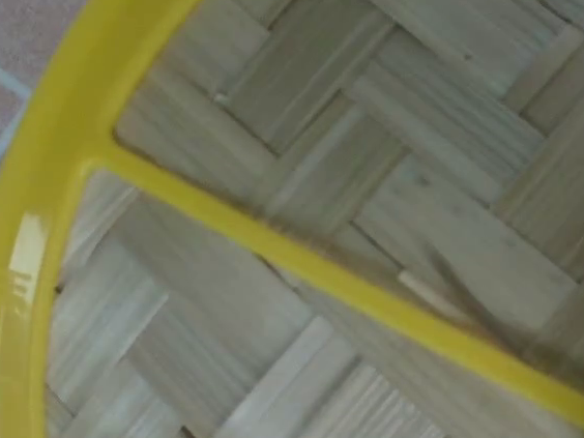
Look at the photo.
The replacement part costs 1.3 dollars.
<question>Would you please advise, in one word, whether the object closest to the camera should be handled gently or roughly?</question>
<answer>Gently</answer>
<question>How far is the point seen at column 459, row 116 from where the picture was taken? Report lengths in cm. Digits only.</question>
<answer>17.3</answer>
<question>Estimate depth: point column 420, row 384. Report lengths in cm. Digits only.</question>
<answer>17.1</answer>
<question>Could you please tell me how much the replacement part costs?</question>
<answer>The replacement part costs 1.3 dollars.</answer>
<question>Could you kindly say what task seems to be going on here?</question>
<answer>No clear task can be made out from this close-up view.</answer>
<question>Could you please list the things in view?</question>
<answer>There is a curved yellow frame with a bar across it, a woven beige surface, and a bit of pinkish tiling in the corner.</answer>
